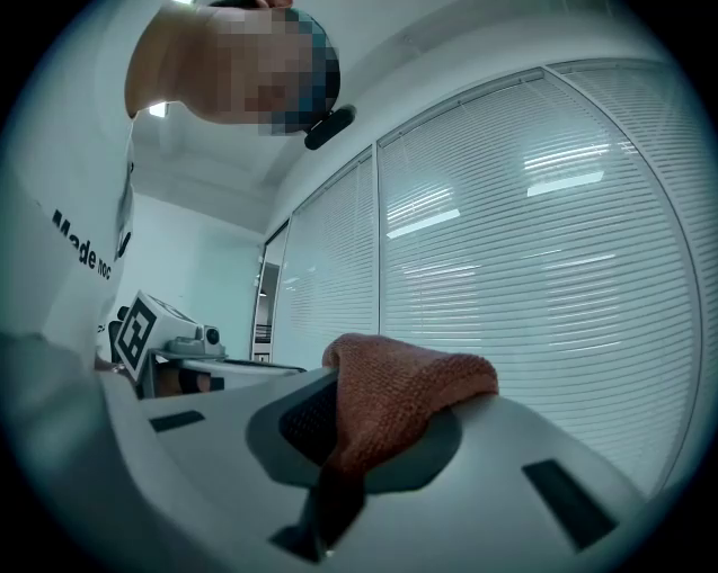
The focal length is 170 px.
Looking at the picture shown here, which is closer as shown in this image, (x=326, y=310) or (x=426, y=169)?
(x=426, y=169)

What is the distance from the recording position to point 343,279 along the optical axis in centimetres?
83.2

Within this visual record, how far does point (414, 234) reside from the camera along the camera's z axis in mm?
597

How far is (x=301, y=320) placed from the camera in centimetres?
103.8

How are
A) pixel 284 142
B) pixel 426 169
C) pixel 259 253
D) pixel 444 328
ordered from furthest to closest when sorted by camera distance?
pixel 259 253, pixel 284 142, pixel 426 169, pixel 444 328

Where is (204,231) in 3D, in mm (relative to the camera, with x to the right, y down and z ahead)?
(-1906, -676, 1619)

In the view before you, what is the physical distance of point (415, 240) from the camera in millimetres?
591

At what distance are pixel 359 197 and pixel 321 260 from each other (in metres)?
0.42

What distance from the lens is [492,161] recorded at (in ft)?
1.32

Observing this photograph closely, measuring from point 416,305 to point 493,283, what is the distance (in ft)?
0.80

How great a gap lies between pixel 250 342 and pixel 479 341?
2.34m

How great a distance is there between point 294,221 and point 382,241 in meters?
1.11

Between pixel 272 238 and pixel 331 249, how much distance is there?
143.2 cm

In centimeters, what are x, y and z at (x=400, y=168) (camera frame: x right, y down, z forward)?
(19.7, -56.0, 69.6)

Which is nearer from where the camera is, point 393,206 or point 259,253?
point 393,206

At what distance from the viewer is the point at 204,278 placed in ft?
5.28

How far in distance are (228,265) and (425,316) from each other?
2.28 meters

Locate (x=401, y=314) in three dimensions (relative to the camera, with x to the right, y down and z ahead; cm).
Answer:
(15.0, 9.9, 58.0)

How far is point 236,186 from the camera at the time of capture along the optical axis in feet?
6.18

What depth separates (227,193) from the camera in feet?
5.91

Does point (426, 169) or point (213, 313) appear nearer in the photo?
point (426, 169)

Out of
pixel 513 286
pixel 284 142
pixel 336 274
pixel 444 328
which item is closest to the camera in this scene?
pixel 513 286

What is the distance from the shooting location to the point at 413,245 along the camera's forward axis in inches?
23.40
